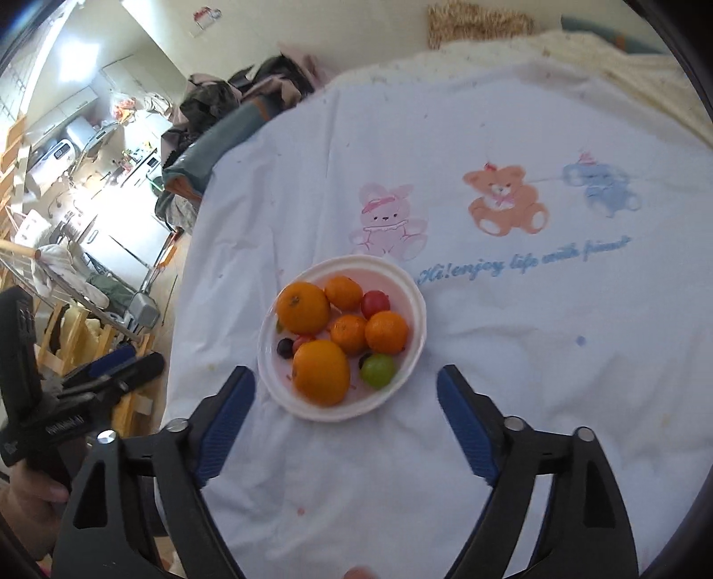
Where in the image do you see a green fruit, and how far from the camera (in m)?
(379, 370), 0.241 m

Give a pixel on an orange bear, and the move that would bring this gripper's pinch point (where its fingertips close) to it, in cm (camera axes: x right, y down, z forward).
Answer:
(504, 200), offset (20.3, -15.9, 16.5)

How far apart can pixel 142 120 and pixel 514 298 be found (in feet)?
11.100

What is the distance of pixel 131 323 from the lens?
1.667 meters

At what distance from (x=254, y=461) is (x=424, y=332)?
231 millimetres

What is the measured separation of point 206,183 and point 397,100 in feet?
1.636

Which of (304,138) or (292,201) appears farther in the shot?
(304,138)

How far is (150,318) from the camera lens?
5.127ft

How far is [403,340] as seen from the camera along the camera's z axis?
256mm

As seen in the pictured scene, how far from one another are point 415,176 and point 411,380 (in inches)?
11.98

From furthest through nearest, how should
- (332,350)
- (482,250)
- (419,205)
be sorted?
1. (419,205)
2. (482,250)
3. (332,350)

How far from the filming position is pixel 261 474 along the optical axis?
24.1 cm

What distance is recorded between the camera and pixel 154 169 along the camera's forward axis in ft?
6.661

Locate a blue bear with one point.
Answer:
(599,187)

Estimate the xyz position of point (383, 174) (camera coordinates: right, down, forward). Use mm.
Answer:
(64, -201, 422)

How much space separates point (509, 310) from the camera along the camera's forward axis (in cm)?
23.3

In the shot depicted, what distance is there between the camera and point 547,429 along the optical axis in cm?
16.3

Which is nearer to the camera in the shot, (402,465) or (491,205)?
(402,465)

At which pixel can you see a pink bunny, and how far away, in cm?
[385, 222], 37.3 cm

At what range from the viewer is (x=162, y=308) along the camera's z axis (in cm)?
167.3

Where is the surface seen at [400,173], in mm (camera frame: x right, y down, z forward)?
(89, -197, 405)
